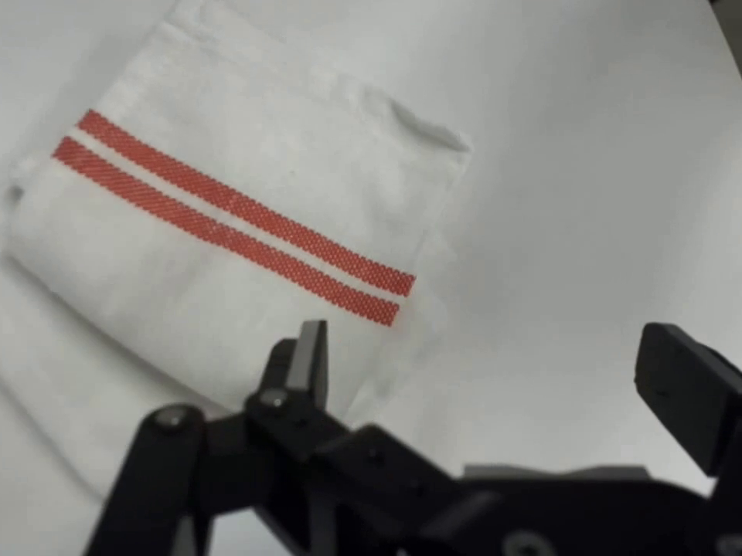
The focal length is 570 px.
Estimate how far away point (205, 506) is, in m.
0.11
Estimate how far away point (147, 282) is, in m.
0.24
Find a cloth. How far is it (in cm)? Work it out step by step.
Position in the image: (234, 199)
Opposite edges: (77, 125), (412, 310)
Apparent size = √((412 - 77)² + (310 - 125)²) = 383 px
Real size ≈ 16.9 cm
Distance = focal length × real size / apparent size = 570 × 16.9 / 383 = 25.2 cm
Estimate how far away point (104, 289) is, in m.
0.23
